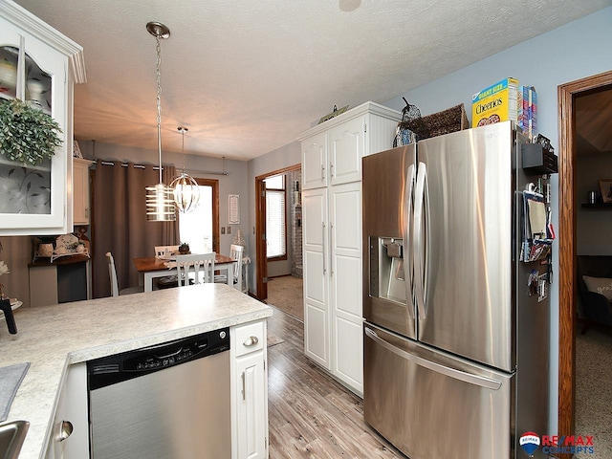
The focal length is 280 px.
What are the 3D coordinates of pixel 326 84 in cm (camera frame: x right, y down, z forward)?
(17, -122, 234)

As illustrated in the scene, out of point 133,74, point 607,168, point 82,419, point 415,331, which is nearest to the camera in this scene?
point 82,419

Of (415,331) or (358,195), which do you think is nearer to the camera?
(415,331)

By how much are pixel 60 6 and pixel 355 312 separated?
2.61 meters

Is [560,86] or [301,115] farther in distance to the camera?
[301,115]

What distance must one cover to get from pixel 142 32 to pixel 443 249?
2.14 meters

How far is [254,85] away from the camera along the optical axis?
2350mm

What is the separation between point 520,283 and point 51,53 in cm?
228

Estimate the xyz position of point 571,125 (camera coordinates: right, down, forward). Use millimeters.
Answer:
(1544, -604, 1621)

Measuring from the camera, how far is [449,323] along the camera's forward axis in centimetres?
141

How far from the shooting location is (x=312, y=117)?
3104 millimetres

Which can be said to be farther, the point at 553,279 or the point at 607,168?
the point at 607,168

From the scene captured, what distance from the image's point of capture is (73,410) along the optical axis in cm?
102

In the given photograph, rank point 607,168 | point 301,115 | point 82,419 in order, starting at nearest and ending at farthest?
point 82,419 → point 301,115 → point 607,168

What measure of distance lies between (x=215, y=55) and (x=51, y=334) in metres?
1.85

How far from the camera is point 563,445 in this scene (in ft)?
5.30

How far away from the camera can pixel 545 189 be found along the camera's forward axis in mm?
1581

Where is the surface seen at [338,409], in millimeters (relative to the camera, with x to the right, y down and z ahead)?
(242, 1360, 2102)

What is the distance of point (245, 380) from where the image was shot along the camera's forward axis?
1.41m

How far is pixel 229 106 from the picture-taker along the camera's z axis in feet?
9.10

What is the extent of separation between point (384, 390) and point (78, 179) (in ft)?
12.8

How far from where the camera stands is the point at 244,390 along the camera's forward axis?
4.63 ft

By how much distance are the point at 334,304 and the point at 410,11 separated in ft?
6.82
